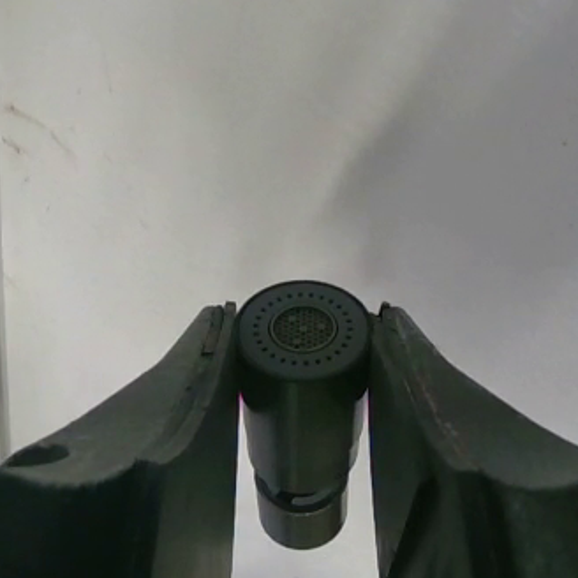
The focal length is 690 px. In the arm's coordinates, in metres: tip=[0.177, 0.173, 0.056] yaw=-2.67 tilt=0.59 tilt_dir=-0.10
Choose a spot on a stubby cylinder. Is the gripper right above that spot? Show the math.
Stubby cylinder: at (303, 328)
Where the gripper would land: (398, 220)
Gap right in the image: about 0.008 m, after correcting for the viewing angle (in raw pixels, the point is left of the landing spot)
Gap up in the image: about 0.012 m, after correcting for the viewing angle (in raw pixels, the point is below the landing spot)
Image right, in the arm's axes = (cos(yaw), sin(yaw)) = (cos(-2.67), sin(-2.67)) = (-0.891, -0.454)
Image up, in the arm's axes = (-sin(yaw), cos(yaw)) = (0.454, -0.891)
Move = gap right * image right + gap up * image up = 0.008 * (-0.891, -0.454) + 0.012 * (0.454, -0.891) = (-0.002, -0.014) m
Goal = tip + move = (0.177, 0.173) + (-0.002, -0.014) = (0.175, 0.159) m
Distance to move = sqrt((-0.002)^2 + (-0.014)^2) = 0.014 m
Lined up (within 0.02 m)? 0.014 < 0.02, so yes
